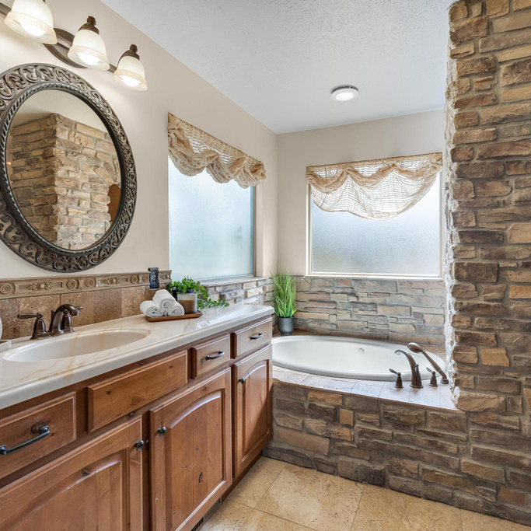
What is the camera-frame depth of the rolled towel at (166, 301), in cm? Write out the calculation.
Edge pixels: (156, 290), (180, 315)
True size parallel to the image plane ~ 18.0 cm
Apparent size = sqrt((180 - 156)**2 + (315 - 290)**2) = 35 px
Focal length ~ 330 px
Depth = focal length * true size / apparent size = 330 * 18.0 / 35 = 169.7 cm
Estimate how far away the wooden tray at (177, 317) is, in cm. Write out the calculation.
Edge pixels: (146, 319), (202, 314)
True size parallel to the image plane ~ 30.1 cm
Apparent size = sqrt((202 - 146)**2 + (319 - 314)**2) = 56 px
Depth = focal length * true size / apparent size = 330 * 30.1 / 56 = 177.4 cm
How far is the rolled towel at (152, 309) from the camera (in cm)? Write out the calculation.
Edge pixels: (140, 310), (161, 310)
True size parallel to the image plane ~ 11.2 cm
Apparent size = 161 - 140 = 21 px
Depth = focal length * true size / apparent size = 330 * 11.2 / 21 = 176.0 cm
